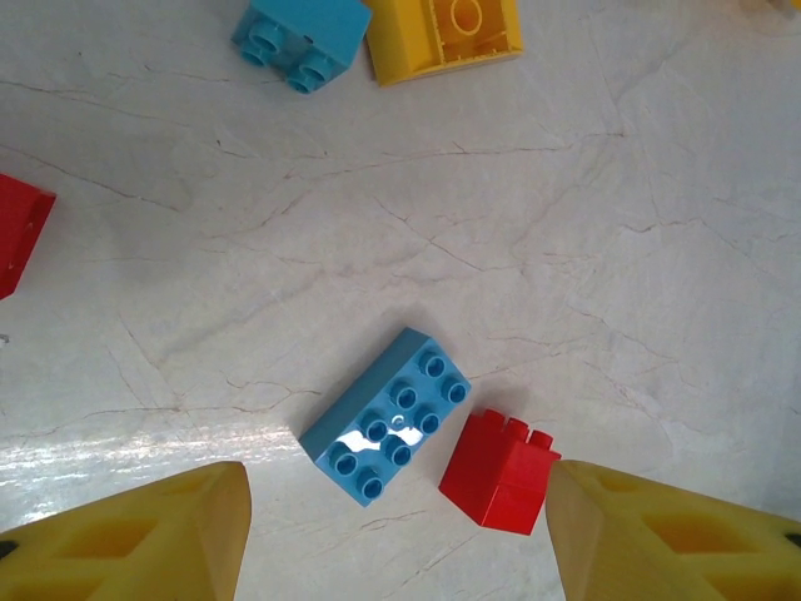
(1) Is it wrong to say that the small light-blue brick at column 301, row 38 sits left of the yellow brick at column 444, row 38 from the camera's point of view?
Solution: no
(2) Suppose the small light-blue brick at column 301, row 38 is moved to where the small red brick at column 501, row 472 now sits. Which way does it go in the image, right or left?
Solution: right
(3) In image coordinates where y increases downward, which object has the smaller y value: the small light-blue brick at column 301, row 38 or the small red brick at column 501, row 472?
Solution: the small light-blue brick
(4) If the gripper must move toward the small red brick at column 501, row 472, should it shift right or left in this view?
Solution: right
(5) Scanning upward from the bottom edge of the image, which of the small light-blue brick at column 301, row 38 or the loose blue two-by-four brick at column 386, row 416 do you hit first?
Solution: the loose blue two-by-four brick
